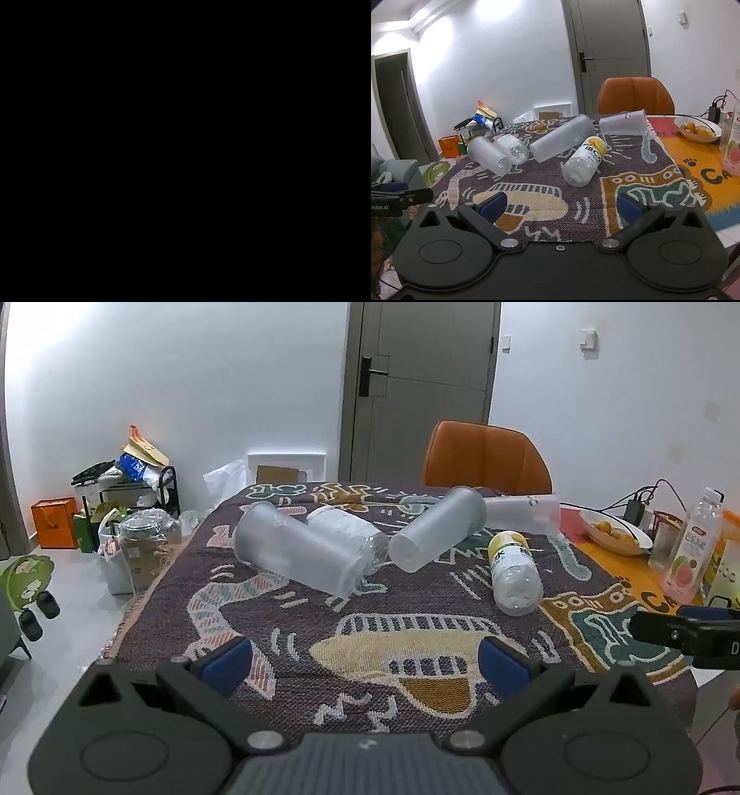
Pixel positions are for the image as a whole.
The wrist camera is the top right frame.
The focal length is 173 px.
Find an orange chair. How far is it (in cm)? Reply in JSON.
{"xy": [636, 95], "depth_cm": 90.1}
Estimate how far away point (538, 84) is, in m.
1.840
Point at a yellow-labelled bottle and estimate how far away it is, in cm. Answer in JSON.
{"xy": [584, 161], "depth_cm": 32.9}
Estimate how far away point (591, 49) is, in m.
1.571
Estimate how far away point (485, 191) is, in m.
0.370
